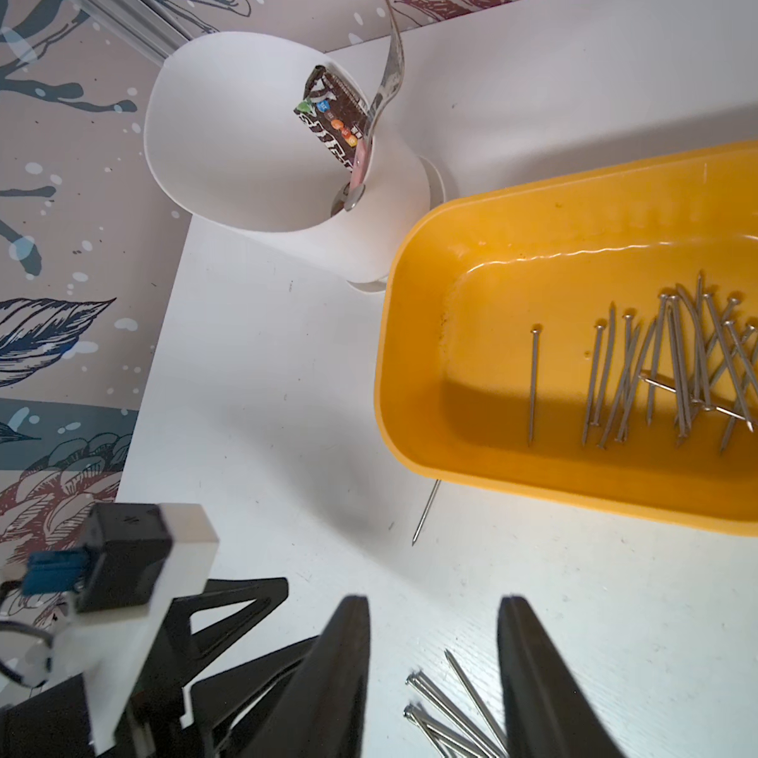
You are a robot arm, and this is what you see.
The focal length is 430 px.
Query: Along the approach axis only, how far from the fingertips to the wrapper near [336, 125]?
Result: Roughly 27.0 centimetres ahead of the tips.
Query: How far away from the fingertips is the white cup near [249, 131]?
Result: About 31.4 centimetres from the white cup near [249, 131].
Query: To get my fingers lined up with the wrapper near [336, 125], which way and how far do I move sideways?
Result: Roughly 6.7 centimetres left.
